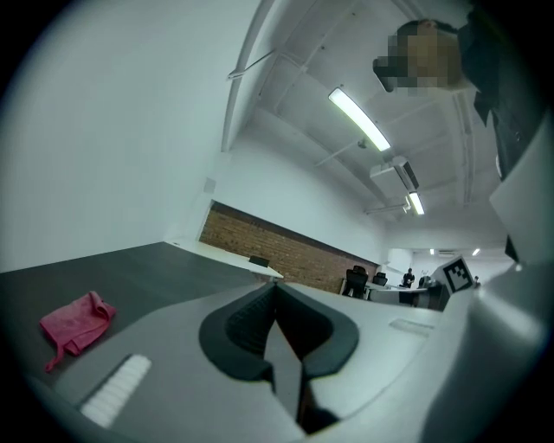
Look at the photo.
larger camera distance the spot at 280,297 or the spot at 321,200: The spot at 321,200.
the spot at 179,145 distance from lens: 0.59 m.
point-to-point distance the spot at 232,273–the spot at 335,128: 2.46 m.
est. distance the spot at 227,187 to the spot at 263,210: 0.64 m.
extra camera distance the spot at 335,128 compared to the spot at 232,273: 0.97 m.
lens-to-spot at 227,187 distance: 1.80 m.
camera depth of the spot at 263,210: 1.99 m.
